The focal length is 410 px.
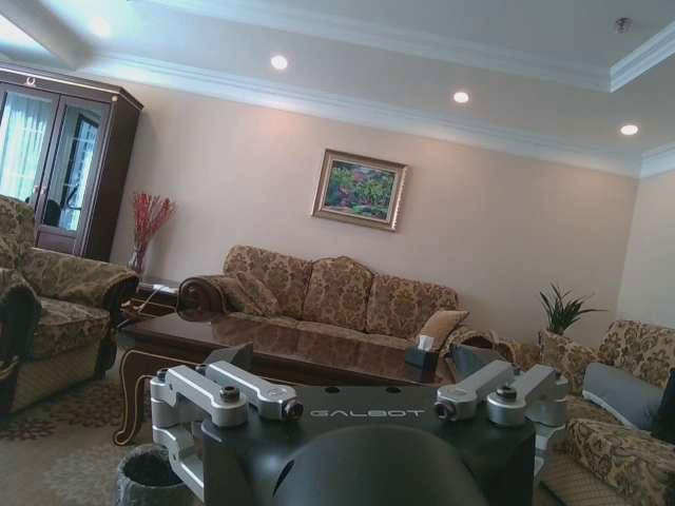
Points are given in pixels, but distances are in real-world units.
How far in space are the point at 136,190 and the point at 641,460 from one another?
4.088 m

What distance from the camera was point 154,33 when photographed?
3.431m

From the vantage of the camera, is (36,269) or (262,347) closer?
(262,347)

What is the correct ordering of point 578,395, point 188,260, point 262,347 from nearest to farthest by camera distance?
point 262,347
point 578,395
point 188,260

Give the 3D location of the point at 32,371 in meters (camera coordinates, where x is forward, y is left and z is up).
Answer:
(1.827, 1.341, -0.515)

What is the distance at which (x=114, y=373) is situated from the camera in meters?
2.514

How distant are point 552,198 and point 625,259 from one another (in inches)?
35.67

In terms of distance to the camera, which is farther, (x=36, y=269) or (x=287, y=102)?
(x=287, y=102)

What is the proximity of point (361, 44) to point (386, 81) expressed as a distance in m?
0.596

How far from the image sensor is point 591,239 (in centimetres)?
390.5

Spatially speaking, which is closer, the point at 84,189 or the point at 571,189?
the point at 84,189

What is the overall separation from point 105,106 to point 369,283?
8.965 feet

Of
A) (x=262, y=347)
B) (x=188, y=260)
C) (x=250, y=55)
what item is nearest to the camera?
(x=262, y=347)

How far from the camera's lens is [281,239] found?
3910 mm

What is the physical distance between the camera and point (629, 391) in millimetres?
2059

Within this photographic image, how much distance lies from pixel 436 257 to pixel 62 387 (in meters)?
3.037

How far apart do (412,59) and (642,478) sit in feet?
9.220

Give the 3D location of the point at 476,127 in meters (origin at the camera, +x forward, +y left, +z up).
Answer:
(3.937, -1.370, 1.238)

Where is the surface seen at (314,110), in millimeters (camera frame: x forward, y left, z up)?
(3947, 172, 1399)

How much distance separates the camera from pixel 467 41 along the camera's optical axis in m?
2.889

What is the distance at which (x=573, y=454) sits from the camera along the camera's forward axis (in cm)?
186.7

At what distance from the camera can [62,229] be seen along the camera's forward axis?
3.540 meters

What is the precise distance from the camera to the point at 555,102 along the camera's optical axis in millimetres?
3269
